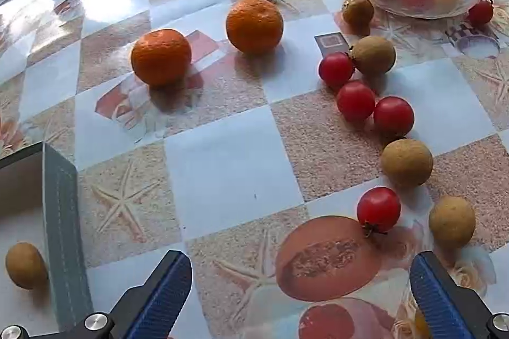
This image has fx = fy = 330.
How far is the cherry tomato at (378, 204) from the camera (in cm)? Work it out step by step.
Physical size: about 2.1 cm
Edges: (378, 187), (378, 231)
Size in pixels = 231 - 187 = 44 px
Depth = focal length * physical size / size in pixels = 330 * 2.1 / 44 = 15.8 cm
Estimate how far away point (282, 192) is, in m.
0.170
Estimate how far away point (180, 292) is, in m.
0.101
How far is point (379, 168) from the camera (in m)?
0.175
